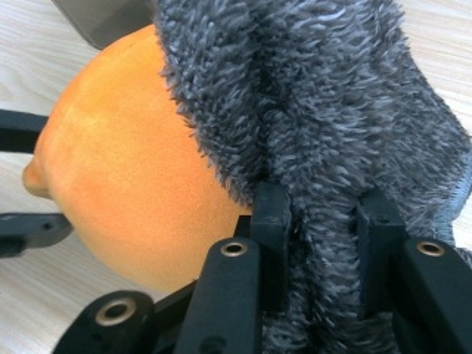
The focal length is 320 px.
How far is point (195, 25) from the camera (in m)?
0.074
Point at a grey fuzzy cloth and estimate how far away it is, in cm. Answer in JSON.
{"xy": [317, 114], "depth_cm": 8.1}
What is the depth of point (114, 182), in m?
0.095
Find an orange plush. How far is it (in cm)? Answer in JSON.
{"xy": [117, 165], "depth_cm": 9.4}
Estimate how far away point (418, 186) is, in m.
0.103
